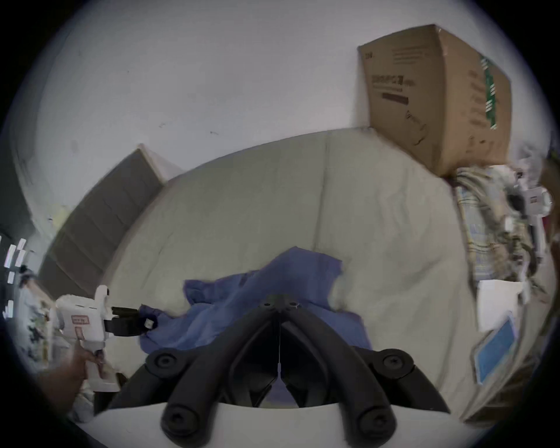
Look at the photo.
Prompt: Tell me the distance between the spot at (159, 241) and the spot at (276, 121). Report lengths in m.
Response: 0.824 meters.

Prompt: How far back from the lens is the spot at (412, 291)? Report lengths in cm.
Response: 19.7 centimeters.

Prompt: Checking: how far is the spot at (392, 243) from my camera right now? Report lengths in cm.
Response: 26.8 centimeters.

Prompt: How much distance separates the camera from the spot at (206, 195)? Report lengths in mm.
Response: 612 millimeters.

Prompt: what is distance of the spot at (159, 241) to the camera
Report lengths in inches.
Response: 19.5 inches.

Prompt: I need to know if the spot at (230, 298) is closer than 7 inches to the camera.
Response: Nope.

